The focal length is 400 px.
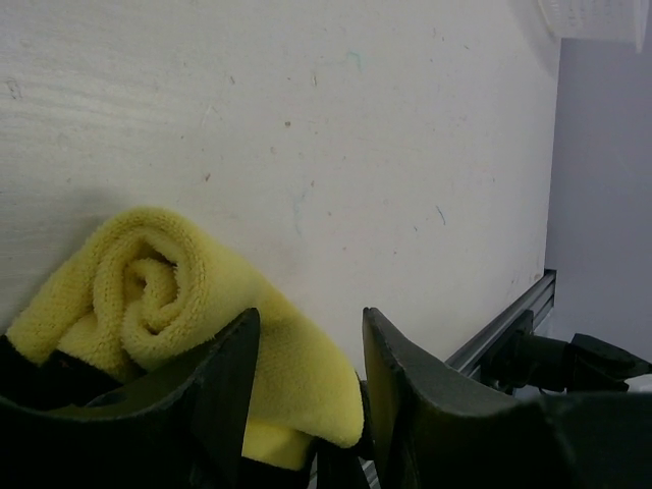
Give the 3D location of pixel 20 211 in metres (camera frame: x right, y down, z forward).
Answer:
(-0.085, -0.010, 0.106)

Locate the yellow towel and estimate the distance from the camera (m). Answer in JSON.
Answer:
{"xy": [154, 295], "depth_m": 0.112}

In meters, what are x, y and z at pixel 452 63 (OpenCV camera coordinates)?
(0.095, -0.146, 0.312)

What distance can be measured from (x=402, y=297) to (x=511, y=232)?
27.6 cm

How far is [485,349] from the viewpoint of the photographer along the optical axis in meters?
0.438

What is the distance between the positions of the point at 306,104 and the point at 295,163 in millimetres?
29

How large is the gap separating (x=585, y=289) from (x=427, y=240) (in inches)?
21.78

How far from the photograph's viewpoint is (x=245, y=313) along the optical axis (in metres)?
0.134

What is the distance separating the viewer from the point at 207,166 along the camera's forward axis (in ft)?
0.493

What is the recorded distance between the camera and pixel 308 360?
15.4 centimetres

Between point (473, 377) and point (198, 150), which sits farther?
point (473, 377)

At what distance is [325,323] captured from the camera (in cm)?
21.6

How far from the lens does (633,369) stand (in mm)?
408

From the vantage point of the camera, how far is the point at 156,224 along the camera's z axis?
114mm

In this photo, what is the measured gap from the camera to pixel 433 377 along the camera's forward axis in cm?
8.2

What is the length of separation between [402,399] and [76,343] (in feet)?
0.296

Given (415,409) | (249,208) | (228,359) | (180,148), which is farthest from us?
(249,208)

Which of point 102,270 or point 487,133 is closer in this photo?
point 102,270
